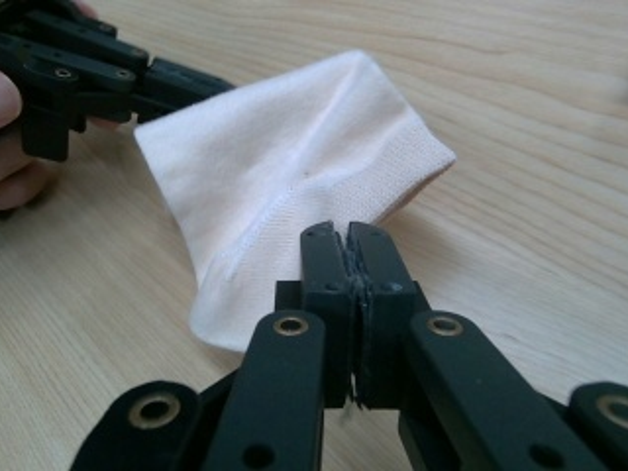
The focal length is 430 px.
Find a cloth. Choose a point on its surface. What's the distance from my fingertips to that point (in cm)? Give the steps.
Where the fingertips would meet: at (341, 260), depth ~ 11.2 cm
Cloth: at (309, 150), depth ~ 11.7 cm
Forward = object depth - fingertip depth = 11.7 - 11.2 = 0.5 cm
Right of the fingertips ~ -0.8 cm
Down from the fingertips ~ -3.0 cm
Distance = sqrt(forward**2 + right**2 + down**2) = sqrt(0.5**2 + (-0.8)**2 + (-3.0)**2) = 3.1 cm
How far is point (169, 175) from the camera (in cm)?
12.9
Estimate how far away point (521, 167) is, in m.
0.153
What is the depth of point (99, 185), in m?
0.220
